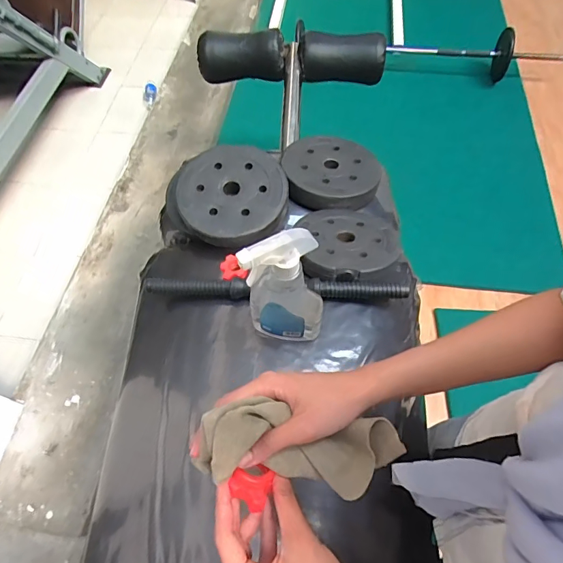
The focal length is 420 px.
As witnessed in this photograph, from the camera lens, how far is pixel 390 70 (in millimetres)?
1753

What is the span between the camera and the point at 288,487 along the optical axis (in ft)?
0.979

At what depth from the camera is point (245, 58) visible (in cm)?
106.5

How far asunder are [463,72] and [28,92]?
6.223ft

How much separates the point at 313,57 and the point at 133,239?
2.746 feet

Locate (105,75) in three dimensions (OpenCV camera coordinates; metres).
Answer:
(-0.933, -1.093, 2.212)

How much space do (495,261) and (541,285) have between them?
0.260 m

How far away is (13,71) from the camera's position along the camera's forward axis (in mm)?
1769

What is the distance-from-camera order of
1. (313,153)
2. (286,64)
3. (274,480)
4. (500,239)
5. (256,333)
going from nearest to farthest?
1. (274,480)
2. (256,333)
3. (313,153)
4. (286,64)
5. (500,239)

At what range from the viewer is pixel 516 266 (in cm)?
188.5

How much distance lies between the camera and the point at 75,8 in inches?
78.54

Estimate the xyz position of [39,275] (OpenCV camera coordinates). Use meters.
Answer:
(-1.097, -0.026, 1.889)

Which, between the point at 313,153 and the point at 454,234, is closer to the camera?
the point at 313,153

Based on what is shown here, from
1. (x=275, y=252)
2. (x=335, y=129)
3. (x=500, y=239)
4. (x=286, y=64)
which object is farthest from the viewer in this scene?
(x=500, y=239)

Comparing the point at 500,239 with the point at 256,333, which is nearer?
the point at 256,333

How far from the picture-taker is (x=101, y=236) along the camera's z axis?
149.3cm

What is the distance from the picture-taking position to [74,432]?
1119 mm

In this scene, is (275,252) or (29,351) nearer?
(275,252)

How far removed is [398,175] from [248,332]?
1.270m

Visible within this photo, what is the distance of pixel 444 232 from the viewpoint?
1.783 meters

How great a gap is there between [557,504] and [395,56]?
188.6 centimetres

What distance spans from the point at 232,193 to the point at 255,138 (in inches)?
32.75

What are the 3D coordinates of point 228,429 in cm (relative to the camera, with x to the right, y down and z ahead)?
(-3.4, 9.6, 26.9)
